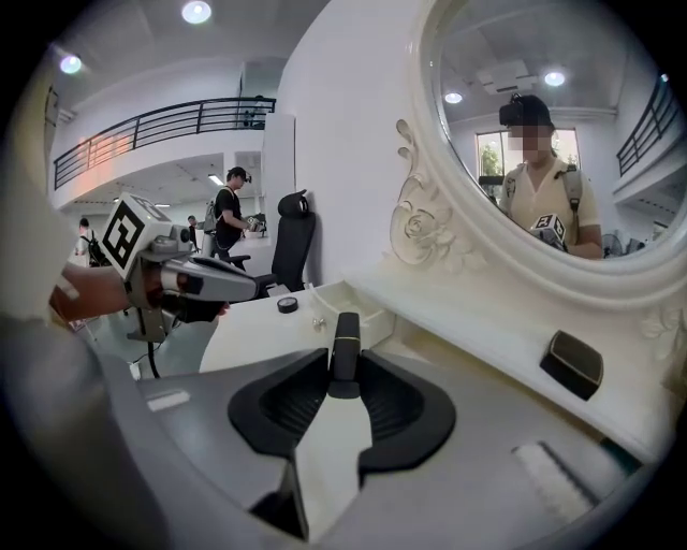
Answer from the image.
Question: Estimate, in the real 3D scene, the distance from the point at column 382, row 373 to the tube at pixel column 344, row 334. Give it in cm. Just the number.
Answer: 4.2

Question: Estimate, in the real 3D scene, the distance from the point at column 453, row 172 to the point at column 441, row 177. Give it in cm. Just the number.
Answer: 2.3

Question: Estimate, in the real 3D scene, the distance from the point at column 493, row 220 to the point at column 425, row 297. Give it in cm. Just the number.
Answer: 14.9

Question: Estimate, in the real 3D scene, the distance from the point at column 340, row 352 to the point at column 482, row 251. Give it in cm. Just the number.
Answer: 24.4

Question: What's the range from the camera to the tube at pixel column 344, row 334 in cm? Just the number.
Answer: 11.4

